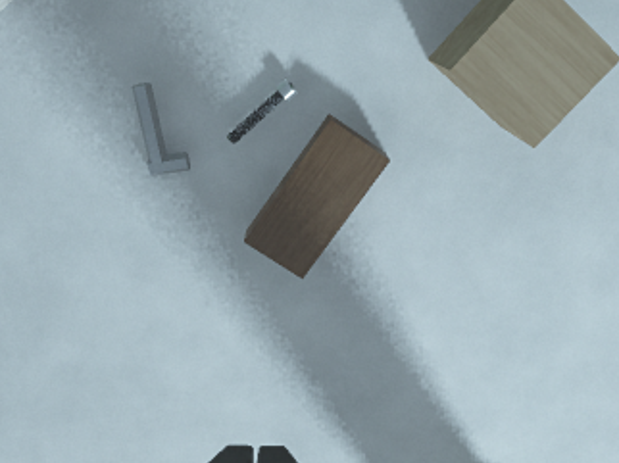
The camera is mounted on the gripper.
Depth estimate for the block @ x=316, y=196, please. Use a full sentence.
The photo places the block @ x=316, y=196 at a depth of 31.6 cm.
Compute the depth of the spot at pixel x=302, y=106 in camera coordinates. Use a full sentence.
The distance between the lens and the spot at pixel x=302, y=106 is 31.9 cm.
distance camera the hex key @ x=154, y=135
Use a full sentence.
From the viewpoint of this photo, the hex key @ x=154, y=135 is 31.4 cm away.
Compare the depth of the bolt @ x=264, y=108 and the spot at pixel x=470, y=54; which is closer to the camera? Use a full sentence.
Of the bolt @ x=264, y=108 and the spot at pixel x=470, y=54, the lower depth value goes to the spot at pixel x=470, y=54.
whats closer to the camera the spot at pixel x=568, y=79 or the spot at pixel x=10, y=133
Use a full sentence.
Of the spot at pixel x=568, y=79 and the spot at pixel x=10, y=133, the camera is closer to the spot at pixel x=568, y=79.
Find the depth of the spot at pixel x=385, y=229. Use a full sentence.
From where the picture was taken, the spot at pixel x=385, y=229 is about 34.0 cm away.
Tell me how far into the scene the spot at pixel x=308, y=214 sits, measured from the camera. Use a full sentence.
The spot at pixel x=308, y=214 sits 31.9 cm from the camera.
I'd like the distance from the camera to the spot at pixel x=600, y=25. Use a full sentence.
The camera sees the spot at pixel x=600, y=25 at a depth of 31.0 cm.
